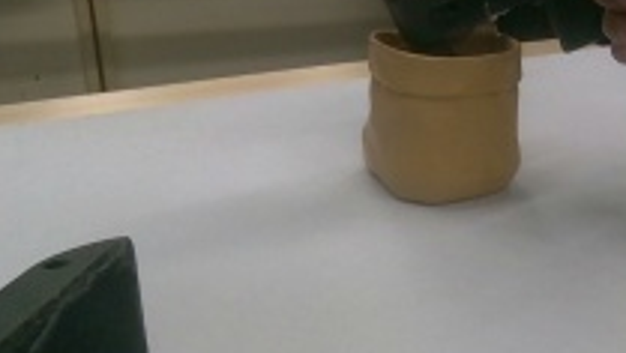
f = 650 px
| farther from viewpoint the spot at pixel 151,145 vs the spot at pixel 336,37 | spot at pixel 336,37 |
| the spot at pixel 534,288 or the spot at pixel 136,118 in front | spot at pixel 534,288 |
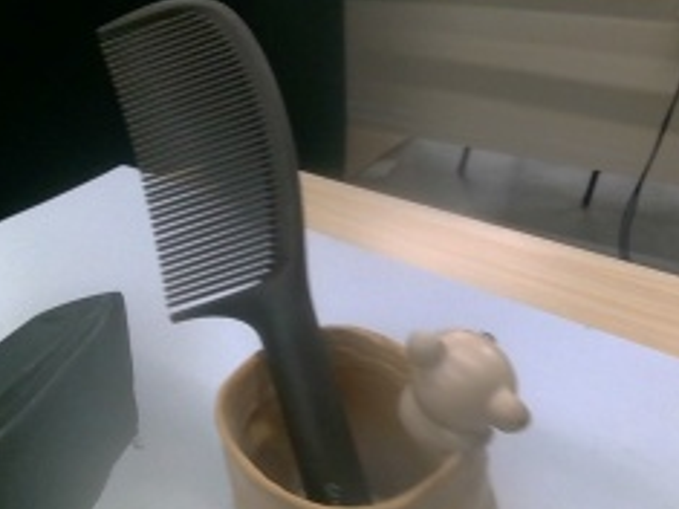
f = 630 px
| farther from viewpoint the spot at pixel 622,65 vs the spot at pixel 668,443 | spot at pixel 622,65 |
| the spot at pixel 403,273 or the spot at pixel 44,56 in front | spot at pixel 403,273 |
